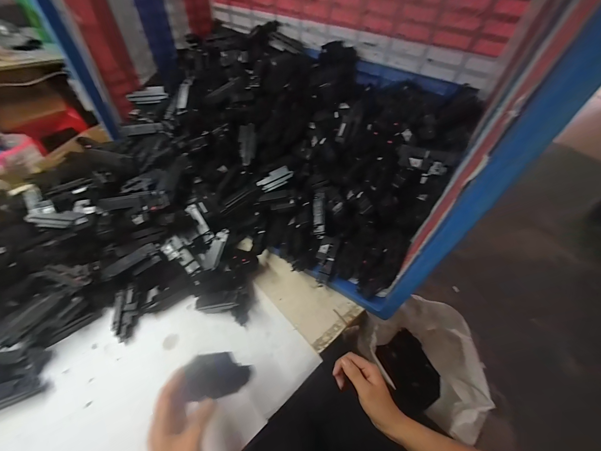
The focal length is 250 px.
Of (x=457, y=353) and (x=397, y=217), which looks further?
(x=457, y=353)

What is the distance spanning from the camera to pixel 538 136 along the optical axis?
0.193 meters

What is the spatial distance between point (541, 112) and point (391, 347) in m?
1.039

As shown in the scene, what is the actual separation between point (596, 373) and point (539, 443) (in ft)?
1.795

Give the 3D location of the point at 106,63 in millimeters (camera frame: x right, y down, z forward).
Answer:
(-445, -372, 581)

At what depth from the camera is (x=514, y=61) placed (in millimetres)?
429

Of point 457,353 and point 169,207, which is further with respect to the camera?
point 457,353

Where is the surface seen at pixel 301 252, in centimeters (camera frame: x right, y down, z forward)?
(0.1, 5.6, 51.2)

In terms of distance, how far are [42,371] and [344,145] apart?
25.90 inches

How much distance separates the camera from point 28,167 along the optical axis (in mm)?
876

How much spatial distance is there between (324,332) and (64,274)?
483 mm

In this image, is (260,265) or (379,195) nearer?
(379,195)

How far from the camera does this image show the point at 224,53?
65.9cm

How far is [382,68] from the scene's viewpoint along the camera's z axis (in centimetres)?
58.5

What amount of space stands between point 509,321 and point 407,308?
1129 millimetres

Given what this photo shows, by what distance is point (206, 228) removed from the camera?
51.1 centimetres

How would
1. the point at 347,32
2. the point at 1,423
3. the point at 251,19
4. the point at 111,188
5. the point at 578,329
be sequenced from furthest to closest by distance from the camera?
1. the point at 578,329
2. the point at 251,19
3. the point at 347,32
4. the point at 111,188
5. the point at 1,423

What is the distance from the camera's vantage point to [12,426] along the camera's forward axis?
0.363 m

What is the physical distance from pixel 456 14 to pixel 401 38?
0.333 ft

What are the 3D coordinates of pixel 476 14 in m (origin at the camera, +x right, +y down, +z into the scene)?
(0.305, -0.364, 0.437)

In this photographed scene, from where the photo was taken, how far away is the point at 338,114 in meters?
0.557

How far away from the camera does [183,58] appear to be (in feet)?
2.243

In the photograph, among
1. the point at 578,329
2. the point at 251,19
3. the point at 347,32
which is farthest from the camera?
the point at 578,329
